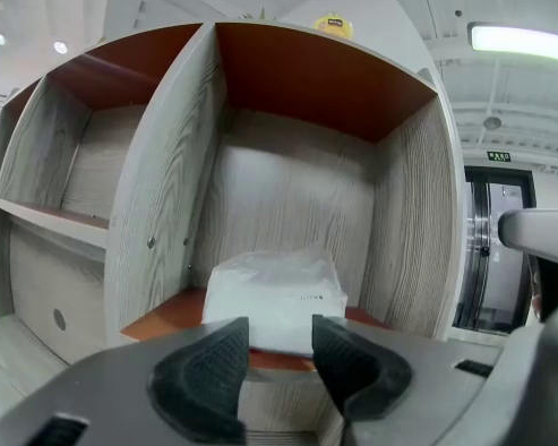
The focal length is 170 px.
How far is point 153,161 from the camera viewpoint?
0.099 metres

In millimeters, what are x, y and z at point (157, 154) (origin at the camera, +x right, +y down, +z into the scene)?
(-85, -50, 102)

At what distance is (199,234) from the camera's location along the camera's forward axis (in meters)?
0.212

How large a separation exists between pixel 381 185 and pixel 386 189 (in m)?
0.015

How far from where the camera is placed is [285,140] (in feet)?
0.779

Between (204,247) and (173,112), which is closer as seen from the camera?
(173,112)

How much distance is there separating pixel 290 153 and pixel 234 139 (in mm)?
81

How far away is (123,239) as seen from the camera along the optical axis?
8.2 centimetres

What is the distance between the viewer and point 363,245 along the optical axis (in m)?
0.238

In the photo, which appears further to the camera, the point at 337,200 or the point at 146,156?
the point at 337,200

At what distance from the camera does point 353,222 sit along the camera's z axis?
0.785ft

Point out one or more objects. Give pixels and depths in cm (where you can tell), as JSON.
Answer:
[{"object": "wooden shelf", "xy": [166, 174], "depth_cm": 12.0}, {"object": "tissue pack", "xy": [276, 299]}]

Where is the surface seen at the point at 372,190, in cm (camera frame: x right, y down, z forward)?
(14.6, -5.2, 24.7)

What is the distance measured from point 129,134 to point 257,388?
0.459 meters

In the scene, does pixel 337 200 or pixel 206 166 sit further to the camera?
pixel 337 200

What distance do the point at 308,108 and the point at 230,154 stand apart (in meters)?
0.127

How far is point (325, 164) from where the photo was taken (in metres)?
0.242

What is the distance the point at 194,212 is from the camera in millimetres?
189
